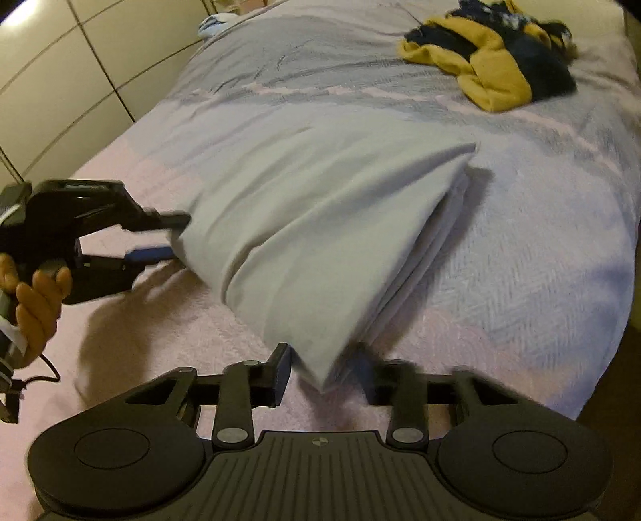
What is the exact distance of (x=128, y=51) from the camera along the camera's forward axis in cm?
116.8

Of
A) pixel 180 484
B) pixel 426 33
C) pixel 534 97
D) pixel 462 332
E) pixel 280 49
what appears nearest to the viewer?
pixel 180 484

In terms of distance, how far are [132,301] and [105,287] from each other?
0.034 m

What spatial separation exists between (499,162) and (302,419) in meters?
0.280

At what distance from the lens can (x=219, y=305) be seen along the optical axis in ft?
0.769

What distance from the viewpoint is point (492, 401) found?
0.067 meters

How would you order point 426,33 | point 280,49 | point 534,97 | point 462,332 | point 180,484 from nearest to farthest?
point 180,484 → point 462,332 → point 534,97 → point 426,33 → point 280,49

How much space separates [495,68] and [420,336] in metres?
0.358

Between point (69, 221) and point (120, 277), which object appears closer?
point (69, 221)

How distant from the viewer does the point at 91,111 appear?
1.258m

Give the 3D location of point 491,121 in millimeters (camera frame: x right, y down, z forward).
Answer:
(214, -183, 276)

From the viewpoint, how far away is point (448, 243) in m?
0.203

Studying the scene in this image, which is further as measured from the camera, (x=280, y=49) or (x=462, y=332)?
(x=280, y=49)

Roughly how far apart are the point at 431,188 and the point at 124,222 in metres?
0.241

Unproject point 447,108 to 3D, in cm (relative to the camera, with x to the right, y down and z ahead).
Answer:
(18.0, -22.2, 32.7)

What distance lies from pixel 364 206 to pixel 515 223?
0.130m

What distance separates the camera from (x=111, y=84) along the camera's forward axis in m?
1.236

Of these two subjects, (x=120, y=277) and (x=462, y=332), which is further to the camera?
(x=120, y=277)

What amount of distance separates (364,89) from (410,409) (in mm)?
507

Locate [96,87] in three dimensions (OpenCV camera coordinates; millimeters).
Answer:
(-1328, -1141, 1188)

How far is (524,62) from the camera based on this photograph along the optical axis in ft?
0.772

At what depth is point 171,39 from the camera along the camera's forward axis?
1280 millimetres

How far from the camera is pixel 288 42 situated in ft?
1.907
